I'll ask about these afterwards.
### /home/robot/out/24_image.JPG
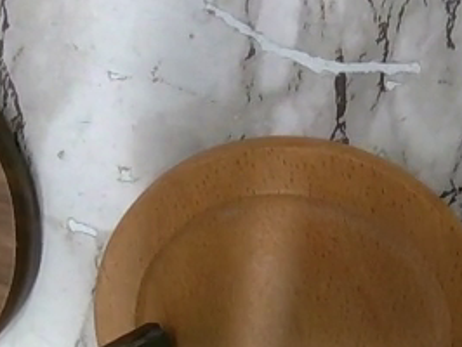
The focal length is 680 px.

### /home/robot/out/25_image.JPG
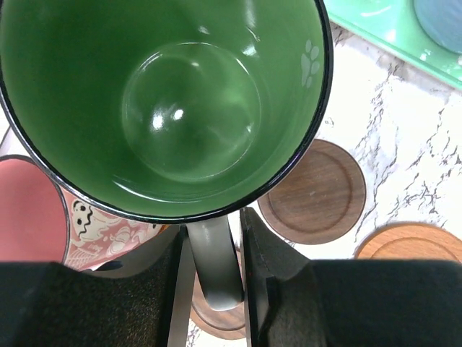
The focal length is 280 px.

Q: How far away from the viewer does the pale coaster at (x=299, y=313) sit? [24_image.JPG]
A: Looks like 5.6 in.
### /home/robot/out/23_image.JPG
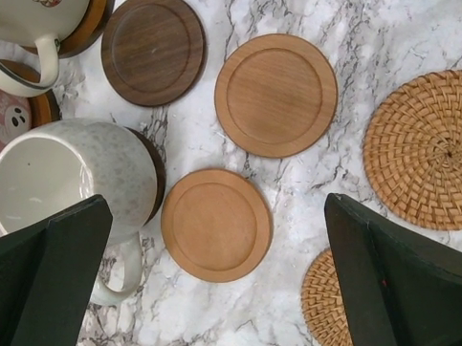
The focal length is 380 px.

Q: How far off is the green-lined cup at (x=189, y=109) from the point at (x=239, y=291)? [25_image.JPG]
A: approx 3.7 in
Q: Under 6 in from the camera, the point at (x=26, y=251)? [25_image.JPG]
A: no
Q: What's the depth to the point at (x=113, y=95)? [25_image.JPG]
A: I'd estimate 5.3 in.
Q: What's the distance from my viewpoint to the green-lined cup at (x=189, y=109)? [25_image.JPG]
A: Approximately 6.0 in.
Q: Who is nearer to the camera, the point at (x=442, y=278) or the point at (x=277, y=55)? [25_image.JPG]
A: The point at (x=442, y=278) is nearer the lens.
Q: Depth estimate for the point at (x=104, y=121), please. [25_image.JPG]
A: The camera is 5.0 in from the point at (x=104, y=121).
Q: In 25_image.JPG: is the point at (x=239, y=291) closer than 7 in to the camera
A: yes
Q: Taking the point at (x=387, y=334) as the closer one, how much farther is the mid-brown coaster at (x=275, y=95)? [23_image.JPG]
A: 7.0 in behind.
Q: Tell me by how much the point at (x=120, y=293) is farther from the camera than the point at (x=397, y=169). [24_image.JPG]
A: 0.9 in, approximately.
